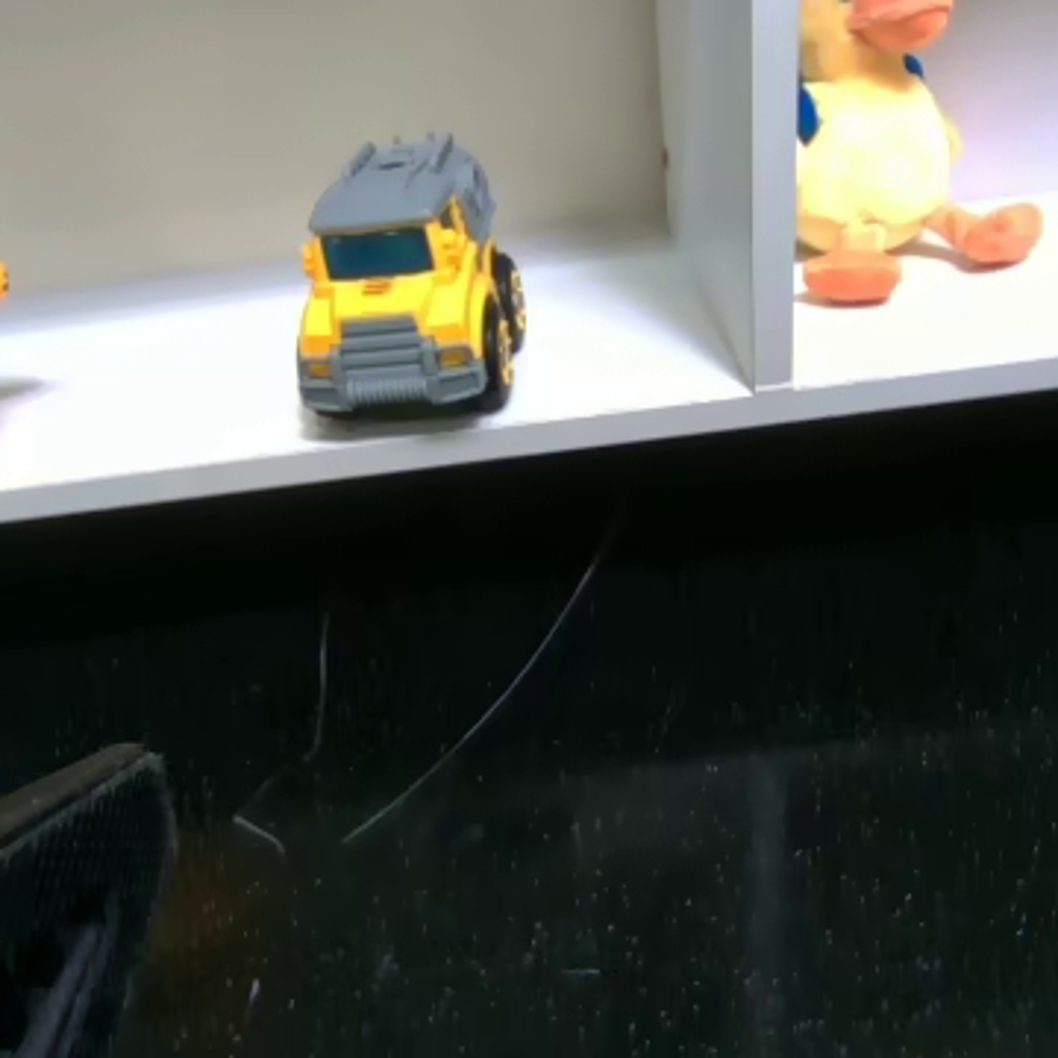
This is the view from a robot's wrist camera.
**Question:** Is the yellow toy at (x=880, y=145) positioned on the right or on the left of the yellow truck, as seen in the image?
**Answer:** right

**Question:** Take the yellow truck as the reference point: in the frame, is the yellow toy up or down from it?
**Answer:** up

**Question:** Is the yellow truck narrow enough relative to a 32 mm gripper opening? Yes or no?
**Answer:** no

